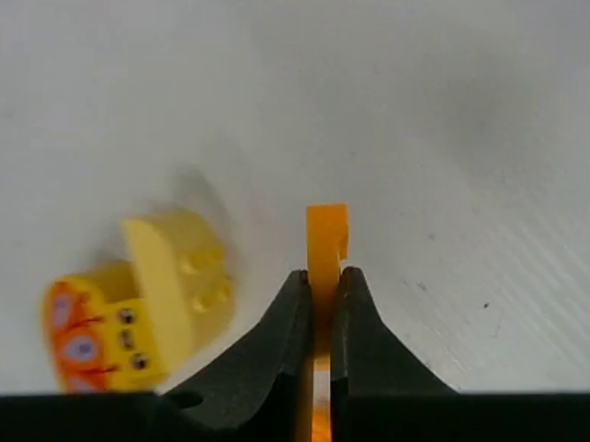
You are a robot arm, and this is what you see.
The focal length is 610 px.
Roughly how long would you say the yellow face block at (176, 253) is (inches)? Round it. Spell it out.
Two inches
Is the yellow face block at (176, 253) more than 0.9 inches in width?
Yes
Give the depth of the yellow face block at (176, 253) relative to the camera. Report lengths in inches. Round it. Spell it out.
Nine inches
